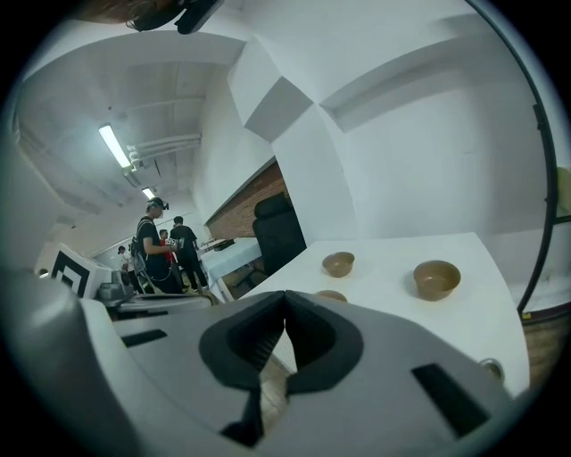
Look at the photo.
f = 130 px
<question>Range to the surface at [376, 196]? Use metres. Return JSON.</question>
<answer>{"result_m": 0.656}</answer>
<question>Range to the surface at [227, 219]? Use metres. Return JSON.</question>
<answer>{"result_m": 2.571}</answer>
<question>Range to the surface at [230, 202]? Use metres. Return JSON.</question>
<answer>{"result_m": 2.178}</answer>
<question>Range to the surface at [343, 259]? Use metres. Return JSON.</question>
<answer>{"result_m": 0.476}</answer>
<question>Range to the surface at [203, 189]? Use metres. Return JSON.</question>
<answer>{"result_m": 2.755}</answer>
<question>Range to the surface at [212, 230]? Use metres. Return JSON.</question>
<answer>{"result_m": 4.067}</answer>
